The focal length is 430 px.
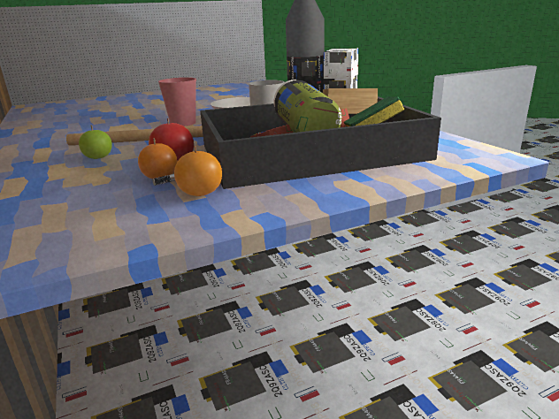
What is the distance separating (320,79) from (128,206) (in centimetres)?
58.1

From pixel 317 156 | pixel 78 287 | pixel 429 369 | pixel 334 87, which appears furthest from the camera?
pixel 429 369

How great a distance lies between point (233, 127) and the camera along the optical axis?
2.941 ft

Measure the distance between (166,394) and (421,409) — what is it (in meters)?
0.636

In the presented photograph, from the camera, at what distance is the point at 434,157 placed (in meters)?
0.759

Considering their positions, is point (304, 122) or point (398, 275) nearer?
point (304, 122)

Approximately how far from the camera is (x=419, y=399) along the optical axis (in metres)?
1.061

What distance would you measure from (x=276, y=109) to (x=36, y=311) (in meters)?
0.824

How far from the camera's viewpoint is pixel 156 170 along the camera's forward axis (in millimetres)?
696

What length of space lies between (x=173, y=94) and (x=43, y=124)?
0.409 metres

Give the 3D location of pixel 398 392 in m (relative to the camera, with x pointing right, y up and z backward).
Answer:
(0.300, -0.462, -1.083)

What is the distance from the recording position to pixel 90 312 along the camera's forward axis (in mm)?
1436

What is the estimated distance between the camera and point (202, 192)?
63.1 centimetres

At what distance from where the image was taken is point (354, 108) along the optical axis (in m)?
0.875

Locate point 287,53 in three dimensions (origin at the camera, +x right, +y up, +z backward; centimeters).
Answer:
(1.9, 36.2, -99.9)

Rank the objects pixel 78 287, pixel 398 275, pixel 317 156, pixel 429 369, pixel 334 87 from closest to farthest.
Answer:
pixel 78 287, pixel 317 156, pixel 334 87, pixel 429 369, pixel 398 275

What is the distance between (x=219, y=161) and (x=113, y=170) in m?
0.240

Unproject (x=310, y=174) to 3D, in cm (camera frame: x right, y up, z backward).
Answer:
(5.0, 5.8, -70.6)

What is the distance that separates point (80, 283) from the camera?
46.7 centimetres

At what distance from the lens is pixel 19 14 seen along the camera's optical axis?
1.376 metres

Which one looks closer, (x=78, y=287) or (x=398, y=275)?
(x=78, y=287)

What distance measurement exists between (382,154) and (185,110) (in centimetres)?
54.6
